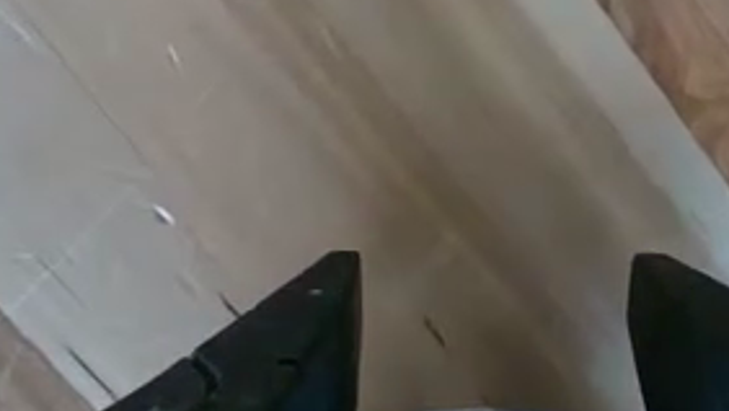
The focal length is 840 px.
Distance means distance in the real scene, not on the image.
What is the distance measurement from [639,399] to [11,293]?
8.7 cm

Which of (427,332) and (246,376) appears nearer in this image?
(246,376)

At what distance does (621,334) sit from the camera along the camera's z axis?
0.116m

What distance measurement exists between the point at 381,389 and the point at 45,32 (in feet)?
0.212

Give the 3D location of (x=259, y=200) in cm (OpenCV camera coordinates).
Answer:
(-1.4, -0.1, 11.2)

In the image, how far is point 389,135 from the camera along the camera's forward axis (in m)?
0.110

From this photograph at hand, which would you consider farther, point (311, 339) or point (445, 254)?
point (445, 254)

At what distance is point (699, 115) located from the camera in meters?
0.110

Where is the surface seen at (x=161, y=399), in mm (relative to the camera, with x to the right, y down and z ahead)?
(-16, 15, 69)

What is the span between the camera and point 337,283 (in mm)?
95

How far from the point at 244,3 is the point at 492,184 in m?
0.040

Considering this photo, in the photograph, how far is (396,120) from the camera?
11.0 centimetres

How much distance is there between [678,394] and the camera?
8.9 cm

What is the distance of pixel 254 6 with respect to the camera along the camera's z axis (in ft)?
0.351

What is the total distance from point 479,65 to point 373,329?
39 millimetres

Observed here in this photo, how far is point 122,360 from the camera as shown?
0.117 meters

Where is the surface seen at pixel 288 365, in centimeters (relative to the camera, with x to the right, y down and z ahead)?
(-0.6, 1.4, 7.4)

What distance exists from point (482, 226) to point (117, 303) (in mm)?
50

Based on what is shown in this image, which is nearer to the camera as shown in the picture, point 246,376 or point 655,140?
point 246,376

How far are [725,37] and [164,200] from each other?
0.078 m

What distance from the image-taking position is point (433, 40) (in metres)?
0.108
